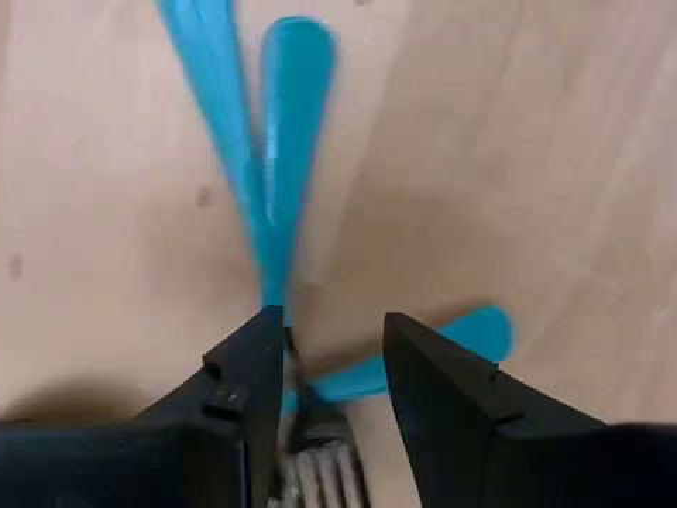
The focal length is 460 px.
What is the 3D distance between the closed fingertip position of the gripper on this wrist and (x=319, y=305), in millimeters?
19

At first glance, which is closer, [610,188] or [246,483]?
[246,483]

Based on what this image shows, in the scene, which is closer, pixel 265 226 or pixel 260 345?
pixel 260 345

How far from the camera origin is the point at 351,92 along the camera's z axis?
11.5 centimetres

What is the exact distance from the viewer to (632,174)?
12.8cm

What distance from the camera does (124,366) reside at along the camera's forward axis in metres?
0.125

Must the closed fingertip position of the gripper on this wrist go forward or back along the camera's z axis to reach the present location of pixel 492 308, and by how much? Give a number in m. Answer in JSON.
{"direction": "forward", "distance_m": 0.023}

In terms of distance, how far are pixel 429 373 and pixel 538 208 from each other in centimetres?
6.7

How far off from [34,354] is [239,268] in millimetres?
64

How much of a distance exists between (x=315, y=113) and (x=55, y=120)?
0.065 m

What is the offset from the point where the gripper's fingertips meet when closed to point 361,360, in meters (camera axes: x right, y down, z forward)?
(0.006, 0.011, 0.023)

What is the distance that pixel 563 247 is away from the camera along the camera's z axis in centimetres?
13.1

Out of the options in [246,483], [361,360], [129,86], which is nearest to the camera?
[246,483]

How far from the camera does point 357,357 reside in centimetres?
13.2

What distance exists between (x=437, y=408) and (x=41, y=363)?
111 mm

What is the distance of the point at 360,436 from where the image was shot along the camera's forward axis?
13.8 cm

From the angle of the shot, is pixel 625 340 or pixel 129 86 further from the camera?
pixel 625 340

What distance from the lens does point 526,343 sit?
13.6 cm

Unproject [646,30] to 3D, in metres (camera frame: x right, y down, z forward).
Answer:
(0.076, -0.055, 0.119)

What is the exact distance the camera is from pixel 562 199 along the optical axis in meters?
0.127

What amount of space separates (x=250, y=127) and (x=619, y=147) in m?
0.096

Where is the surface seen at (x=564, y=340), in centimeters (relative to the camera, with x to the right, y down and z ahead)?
(6.5, 2.5, 13.7)

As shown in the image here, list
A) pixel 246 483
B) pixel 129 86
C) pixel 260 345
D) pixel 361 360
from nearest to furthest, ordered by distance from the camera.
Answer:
pixel 246 483, pixel 260 345, pixel 129 86, pixel 361 360

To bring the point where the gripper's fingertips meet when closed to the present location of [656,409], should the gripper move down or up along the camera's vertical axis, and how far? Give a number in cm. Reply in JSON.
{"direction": "down", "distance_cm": 2.7}

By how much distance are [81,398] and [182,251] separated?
0.055m

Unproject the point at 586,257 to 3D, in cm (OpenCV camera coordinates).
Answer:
(6.8, 0.1, 13.2)

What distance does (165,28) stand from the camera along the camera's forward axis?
0.107 metres
